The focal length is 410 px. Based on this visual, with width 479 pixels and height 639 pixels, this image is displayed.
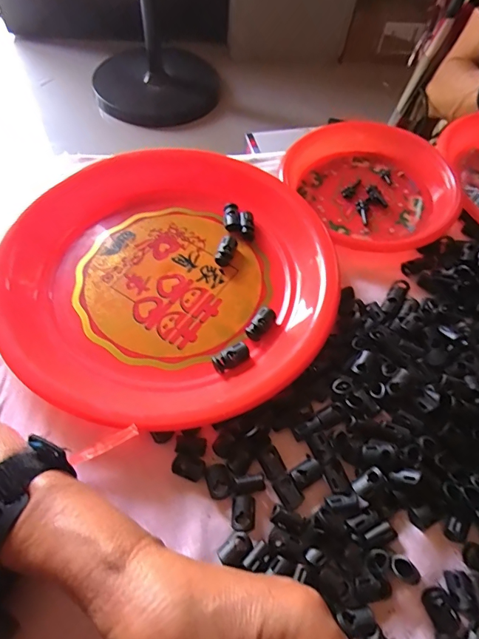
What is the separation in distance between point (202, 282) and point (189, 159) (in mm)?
131

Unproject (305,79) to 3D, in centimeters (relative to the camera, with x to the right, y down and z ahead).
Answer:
(22.8, -82.6, 141.9)

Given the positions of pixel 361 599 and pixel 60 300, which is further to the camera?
pixel 60 300

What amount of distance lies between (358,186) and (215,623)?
36.7 cm

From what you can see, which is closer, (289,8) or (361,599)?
(361,599)

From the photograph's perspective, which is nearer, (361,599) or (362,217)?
(361,599)

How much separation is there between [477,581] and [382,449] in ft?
0.278

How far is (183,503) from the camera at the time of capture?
0.256 meters

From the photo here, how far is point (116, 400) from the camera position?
269 mm

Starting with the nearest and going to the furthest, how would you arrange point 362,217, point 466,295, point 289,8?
point 466,295
point 362,217
point 289,8

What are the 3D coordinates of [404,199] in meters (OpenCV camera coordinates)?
(0.159, -0.116, 0.398)

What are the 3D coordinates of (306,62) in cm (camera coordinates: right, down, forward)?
(22.6, -86.7, 139.0)

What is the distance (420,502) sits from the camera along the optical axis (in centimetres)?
25.3

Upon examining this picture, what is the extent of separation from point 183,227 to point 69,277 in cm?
10.6

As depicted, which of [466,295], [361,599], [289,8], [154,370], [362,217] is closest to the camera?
[361,599]

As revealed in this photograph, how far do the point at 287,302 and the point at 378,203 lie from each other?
148 millimetres

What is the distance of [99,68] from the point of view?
4.079 feet

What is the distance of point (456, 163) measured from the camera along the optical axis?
17.18 inches

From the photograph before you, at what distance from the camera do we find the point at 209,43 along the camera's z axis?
146.3 cm

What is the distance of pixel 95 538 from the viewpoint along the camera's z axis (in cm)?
17.8

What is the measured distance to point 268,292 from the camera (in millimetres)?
339

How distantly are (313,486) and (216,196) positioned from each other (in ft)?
0.876

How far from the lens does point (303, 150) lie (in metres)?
0.406
